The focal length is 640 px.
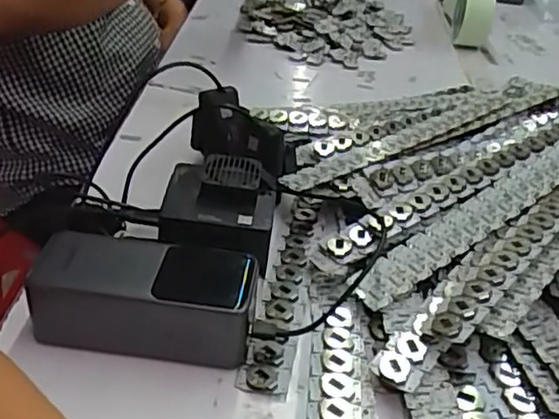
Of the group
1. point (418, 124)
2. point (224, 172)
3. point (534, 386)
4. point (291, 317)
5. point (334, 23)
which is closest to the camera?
point (534, 386)

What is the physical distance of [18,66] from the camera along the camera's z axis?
2.574 feet

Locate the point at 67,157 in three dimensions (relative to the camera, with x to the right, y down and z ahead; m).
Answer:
(-0.271, -0.066, 0.825)

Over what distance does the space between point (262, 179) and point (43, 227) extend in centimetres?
49.0

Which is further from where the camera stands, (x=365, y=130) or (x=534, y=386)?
(x=365, y=130)

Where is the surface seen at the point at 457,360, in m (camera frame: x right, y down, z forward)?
(0.106, 0.090, 0.382)

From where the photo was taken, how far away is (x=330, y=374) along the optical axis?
37.6cm

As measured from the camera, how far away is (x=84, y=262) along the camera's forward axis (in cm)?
37.7

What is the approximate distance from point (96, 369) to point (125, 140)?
27.5 cm

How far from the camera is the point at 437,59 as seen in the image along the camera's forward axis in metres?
0.825

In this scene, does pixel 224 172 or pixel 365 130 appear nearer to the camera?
pixel 224 172

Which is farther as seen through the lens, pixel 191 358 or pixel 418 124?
pixel 418 124

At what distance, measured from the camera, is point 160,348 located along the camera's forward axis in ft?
1.257

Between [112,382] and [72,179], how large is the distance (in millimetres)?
480

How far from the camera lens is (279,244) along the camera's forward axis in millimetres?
482

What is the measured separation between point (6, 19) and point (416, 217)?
0.421 metres

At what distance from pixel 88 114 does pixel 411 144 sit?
0.453m

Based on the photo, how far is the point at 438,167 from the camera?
19.69 inches

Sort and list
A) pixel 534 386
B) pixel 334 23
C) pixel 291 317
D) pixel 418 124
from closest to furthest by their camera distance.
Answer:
pixel 534 386
pixel 291 317
pixel 418 124
pixel 334 23

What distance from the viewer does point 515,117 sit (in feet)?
1.919

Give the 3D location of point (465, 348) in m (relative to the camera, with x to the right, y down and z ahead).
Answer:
(0.112, 0.084, 0.386)

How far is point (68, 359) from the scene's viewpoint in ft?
1.284

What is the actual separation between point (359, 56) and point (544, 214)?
426mm
